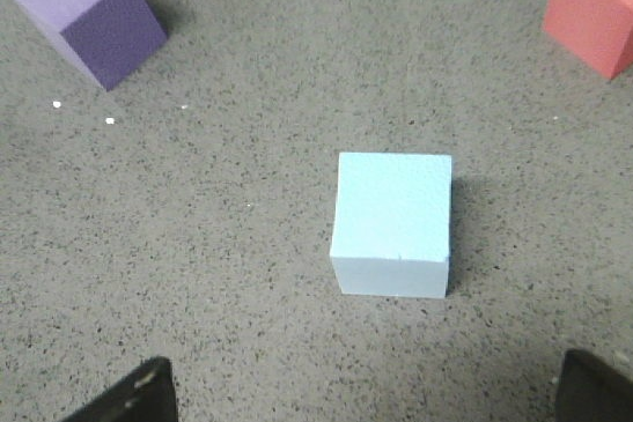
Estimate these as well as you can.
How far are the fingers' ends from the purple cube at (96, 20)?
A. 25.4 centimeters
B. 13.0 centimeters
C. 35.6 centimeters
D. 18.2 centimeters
C. 35.6 centimeters
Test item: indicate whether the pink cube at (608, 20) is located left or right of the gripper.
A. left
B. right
B. right
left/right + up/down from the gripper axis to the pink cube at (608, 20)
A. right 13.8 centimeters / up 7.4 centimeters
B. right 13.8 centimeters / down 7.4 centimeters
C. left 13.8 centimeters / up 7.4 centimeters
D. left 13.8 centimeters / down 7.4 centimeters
A. right 13.8 centimeters / up 7.4 centimeters
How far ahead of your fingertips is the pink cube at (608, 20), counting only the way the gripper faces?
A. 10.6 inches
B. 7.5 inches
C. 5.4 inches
A. 10.6 inches
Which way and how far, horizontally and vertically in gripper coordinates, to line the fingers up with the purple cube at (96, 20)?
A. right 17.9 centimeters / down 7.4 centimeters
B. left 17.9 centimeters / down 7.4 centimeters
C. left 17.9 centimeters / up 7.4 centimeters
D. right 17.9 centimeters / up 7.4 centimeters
C. left 17.9 centimeters / up 7.4 centimeters
